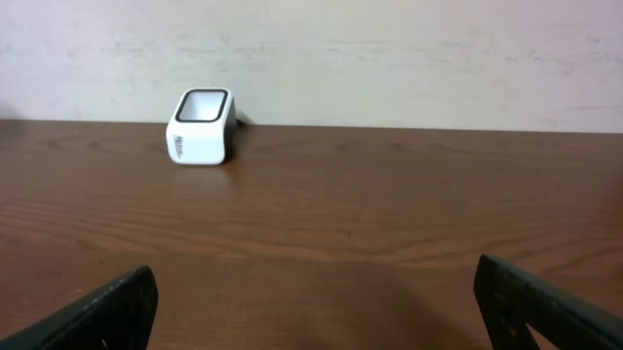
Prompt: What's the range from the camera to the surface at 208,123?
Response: Estimated at 45.9 centimetres.

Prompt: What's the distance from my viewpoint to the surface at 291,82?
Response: I'd estimate 57.0 centimetres.

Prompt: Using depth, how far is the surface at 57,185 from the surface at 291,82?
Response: Looks like 39.1 centimetres.

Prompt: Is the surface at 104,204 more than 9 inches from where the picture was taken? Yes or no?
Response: yes

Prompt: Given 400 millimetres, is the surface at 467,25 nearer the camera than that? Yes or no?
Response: no

